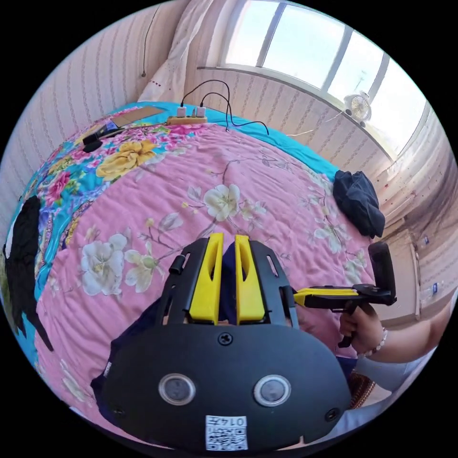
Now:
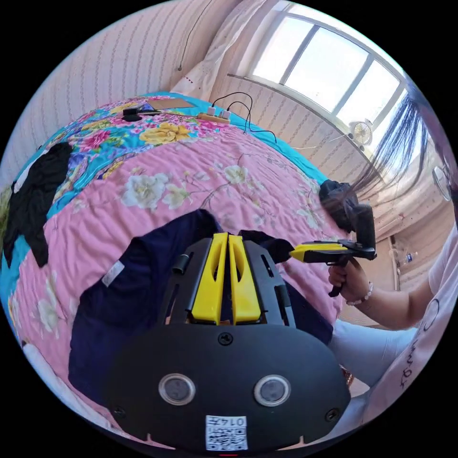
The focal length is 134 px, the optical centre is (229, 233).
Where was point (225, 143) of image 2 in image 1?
[203, 151]
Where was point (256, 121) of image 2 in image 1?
[240, 112]
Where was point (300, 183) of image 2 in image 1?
[310, 186]
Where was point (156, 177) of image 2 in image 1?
[111, 242]
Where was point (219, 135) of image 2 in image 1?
[195, 141]
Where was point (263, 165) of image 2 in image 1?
[258, 172]
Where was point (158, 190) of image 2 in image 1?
[118, 265]
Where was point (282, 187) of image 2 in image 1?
[290, 200]
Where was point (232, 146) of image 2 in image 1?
[213, 153]
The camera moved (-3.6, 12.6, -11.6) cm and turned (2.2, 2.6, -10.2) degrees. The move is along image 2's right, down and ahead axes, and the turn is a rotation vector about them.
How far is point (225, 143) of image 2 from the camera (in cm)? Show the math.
Same point in image 1: (203, 151)
Lens distortion: too large to triangulate
Depth ≈ 49.0 cm
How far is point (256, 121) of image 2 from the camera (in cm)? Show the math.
Same point in image 1: (240, 112)
Lens distortion: too large to triangulate
Depth ≈ 110.6 cm
